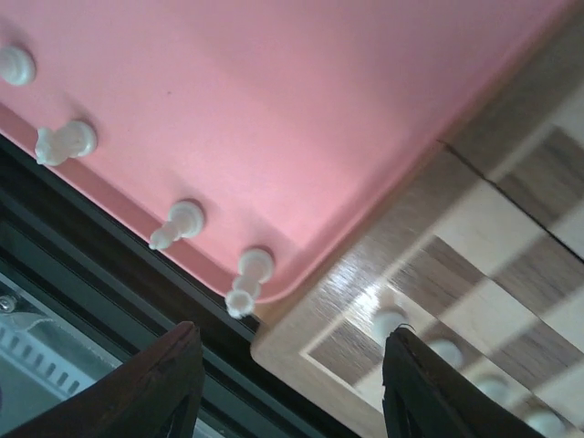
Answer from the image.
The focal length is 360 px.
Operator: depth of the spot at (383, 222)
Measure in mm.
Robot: 152 millimetres.
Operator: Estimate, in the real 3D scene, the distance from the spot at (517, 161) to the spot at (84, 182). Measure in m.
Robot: 0.200 metres.
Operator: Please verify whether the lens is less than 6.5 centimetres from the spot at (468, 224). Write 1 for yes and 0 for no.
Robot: 0
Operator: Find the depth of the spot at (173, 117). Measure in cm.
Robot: 17.3 centimetres.
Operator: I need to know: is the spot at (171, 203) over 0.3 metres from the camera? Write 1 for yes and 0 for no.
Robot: 0
